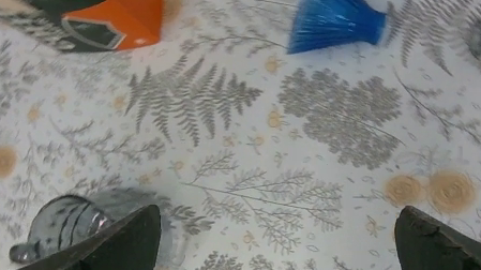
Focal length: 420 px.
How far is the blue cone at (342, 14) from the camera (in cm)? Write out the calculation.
True size ~ 8.2 cm
Opposite edges: (300, 2), (383, 27)
Size in pixels = sqrt((383 - 300)**2 + (27 - 2)**2) = 87 px
Depth = focal length * true size / size in pixels = 420 * 8.2 / 87 = 39.6 cm
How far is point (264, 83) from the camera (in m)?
0.43
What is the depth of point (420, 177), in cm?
37.9
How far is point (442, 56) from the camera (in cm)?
39.5
